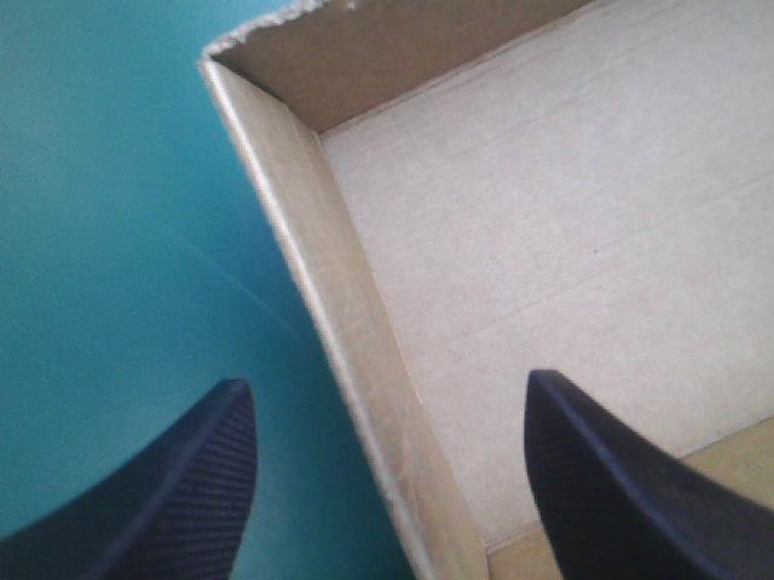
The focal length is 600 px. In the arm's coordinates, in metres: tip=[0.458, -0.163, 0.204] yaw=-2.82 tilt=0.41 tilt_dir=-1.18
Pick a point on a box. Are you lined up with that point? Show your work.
Box: pixel (506, 187)
Spot straight below the gripper: (395, 353)
Offset right in the picture ≈ 0.047 m
Offset up in the picture ≈ 0.065 m
Picture right, in the arm's axes = (cos(yaw), sin(yaw)) = (cos(-2.82), sin(-2.82)) = (-0.949, -0.316)
Picture up, in the arm's axes = (-sin(yaw), cos(yaw)) = (0.316, -0.949)
Move = offset right * picture right + offset up * picture up = 0.047 * (-0.949, -0.316) + 0.065 * (0.316, -0.949) = (-0.024, -0.077) m
New position = tip + move = (0.458, -0.163) + (-0.024, -0.077) = (0.434, -0.240) m
Length of the move = sqrt((-0.024)^2 + (-0.077)^2) = 0.081 m
Lined up (within 0.02 m)? 0.081 >= 0.02, so no
